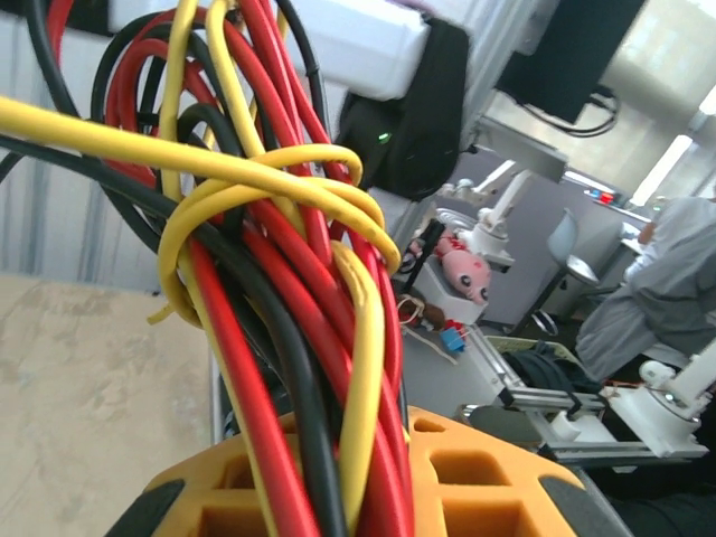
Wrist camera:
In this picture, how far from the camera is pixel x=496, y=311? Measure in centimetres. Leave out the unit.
283
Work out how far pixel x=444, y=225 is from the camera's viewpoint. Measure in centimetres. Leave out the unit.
87
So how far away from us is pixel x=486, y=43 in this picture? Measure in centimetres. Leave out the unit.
66
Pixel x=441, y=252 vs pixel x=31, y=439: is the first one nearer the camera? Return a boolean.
False
